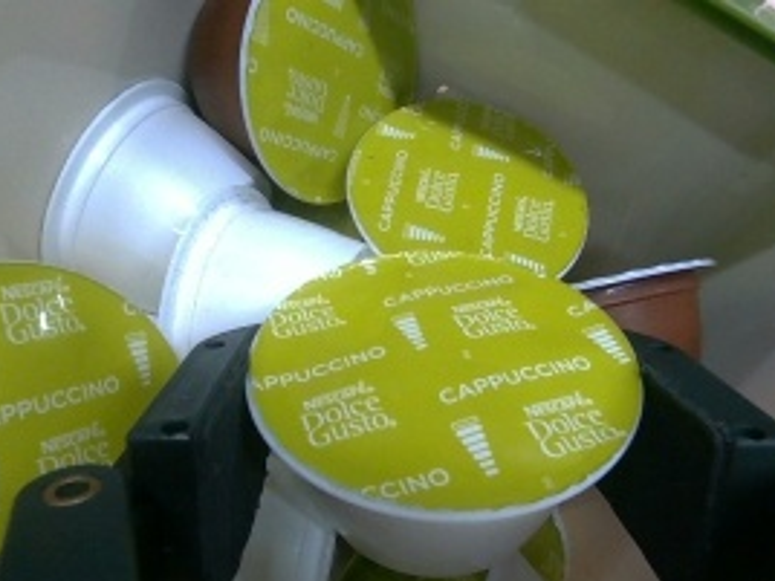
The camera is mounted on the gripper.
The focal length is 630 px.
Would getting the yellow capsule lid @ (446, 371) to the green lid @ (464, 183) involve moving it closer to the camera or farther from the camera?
Farther
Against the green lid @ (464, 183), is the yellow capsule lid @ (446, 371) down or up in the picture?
Down
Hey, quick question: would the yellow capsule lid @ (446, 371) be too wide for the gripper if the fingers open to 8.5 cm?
No
